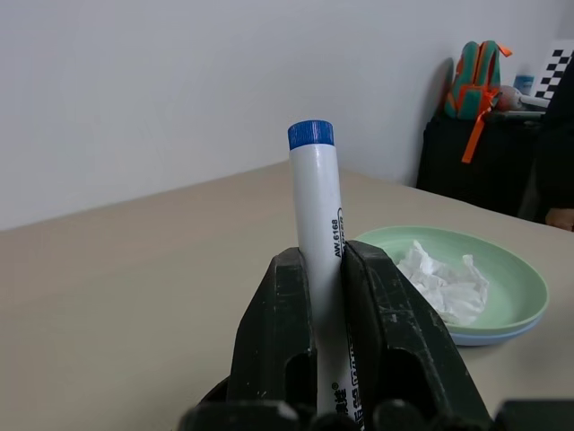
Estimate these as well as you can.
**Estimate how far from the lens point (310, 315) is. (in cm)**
7

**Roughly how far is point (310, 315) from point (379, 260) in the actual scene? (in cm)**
2

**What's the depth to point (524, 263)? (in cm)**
33

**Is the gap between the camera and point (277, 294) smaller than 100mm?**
Yep

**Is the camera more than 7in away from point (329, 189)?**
Nope

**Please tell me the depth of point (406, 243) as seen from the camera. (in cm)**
40

